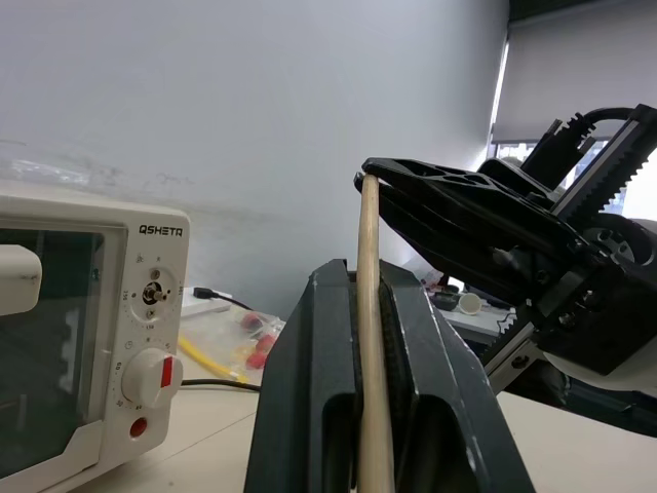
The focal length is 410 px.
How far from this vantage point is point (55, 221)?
21.0 centimetres

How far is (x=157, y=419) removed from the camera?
284 millimetres

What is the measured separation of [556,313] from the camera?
5.41 inches

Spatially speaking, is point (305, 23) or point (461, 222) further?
point (305, 23)

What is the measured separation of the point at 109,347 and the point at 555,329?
250 mm

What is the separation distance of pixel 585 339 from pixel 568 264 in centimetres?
2.6

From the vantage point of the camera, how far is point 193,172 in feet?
2.425

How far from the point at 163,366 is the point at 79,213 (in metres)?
0.115

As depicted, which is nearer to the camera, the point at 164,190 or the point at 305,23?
the point at 164,190

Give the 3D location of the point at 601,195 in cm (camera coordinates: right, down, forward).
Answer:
(10.1, -2.0, 15.0)

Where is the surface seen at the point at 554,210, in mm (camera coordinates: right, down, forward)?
(88, -15, 158)

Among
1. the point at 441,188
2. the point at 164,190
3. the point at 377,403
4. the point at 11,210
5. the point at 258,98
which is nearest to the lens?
the point at 377,403

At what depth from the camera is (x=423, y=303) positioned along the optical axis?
0.236ft

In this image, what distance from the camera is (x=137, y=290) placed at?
0.259m

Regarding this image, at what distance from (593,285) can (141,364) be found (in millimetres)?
258

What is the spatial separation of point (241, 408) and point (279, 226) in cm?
55.7

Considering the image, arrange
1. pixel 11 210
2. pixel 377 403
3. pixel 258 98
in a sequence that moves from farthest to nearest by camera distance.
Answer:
pixel 258 98 > pixel 11 210 > pixel 377 403

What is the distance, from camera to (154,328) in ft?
0.888

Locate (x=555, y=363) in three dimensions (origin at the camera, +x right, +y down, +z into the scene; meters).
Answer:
(0.085, 0.043, 0.150)

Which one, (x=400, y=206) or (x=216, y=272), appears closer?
(x=400, y=206)

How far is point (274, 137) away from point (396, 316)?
869mm

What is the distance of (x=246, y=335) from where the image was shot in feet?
2.032

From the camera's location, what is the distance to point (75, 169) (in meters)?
0.573
